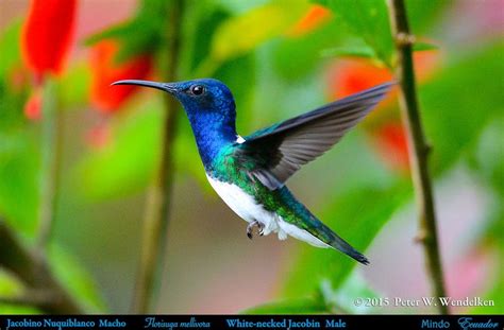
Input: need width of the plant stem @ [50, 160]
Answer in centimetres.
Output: 0.8 cm
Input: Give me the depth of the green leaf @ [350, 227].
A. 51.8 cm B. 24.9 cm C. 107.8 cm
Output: A
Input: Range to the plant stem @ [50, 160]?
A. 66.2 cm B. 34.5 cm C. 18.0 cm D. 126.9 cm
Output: A
